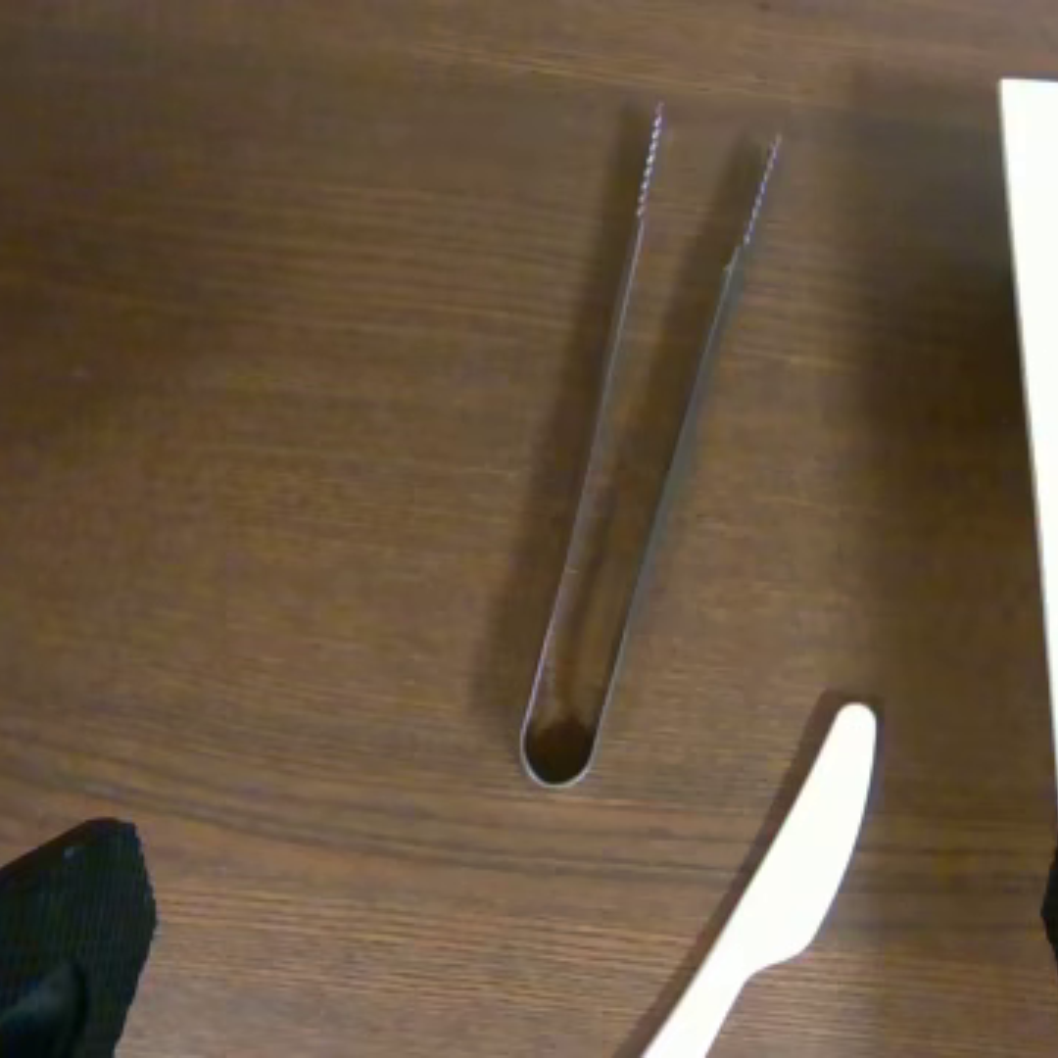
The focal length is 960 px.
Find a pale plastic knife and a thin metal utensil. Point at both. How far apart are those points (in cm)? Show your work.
Pale plastic knife: at (789, 897), depth ≈ 27.2 cm
Thin metal utensil: at (559, 777), depth ≈ 28.1 cm
Difference in the image plane ≈ 7.3 cm
Depth difference = 28.1 − 27.2 = 0.9 cm
Total distance = √(difference in the image plane² + depth difference²) = √(7.3² + 0.9²) = 7.4 cm
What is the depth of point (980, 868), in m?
0.278
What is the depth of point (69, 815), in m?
0.273
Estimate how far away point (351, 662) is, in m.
0.287
